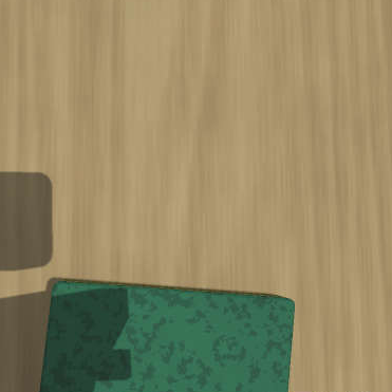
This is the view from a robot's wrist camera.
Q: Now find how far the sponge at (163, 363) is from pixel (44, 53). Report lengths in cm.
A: Approx. 14.9 centimeters
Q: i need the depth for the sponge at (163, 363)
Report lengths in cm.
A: Approx. 27.6 centimeters
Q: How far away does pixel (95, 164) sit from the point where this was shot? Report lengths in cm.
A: Approx. 30.5 centimeters
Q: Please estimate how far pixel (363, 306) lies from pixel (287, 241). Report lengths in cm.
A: Approx. 4.9 centimeters
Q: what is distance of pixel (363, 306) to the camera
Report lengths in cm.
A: Approx. 31.4 centimeters
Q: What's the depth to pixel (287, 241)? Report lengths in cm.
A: Approx. 31.2 centimeters
